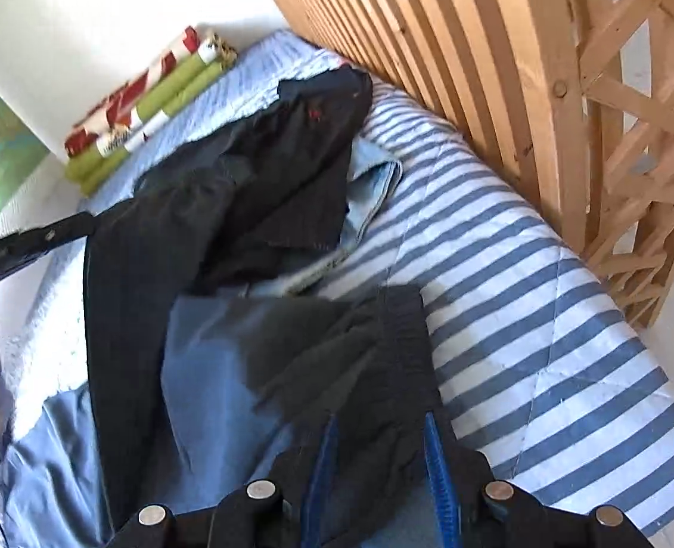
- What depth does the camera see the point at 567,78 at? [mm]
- 161 mm.
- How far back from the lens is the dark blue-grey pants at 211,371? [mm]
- Maybe 189 mm.
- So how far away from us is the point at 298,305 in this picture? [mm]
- Depth: 209 mm.
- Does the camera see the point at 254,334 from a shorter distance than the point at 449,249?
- Yes.
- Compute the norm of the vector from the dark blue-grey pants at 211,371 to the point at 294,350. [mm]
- I'd say 49 mm.
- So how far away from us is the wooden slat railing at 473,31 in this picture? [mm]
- Roughly 193 mm.
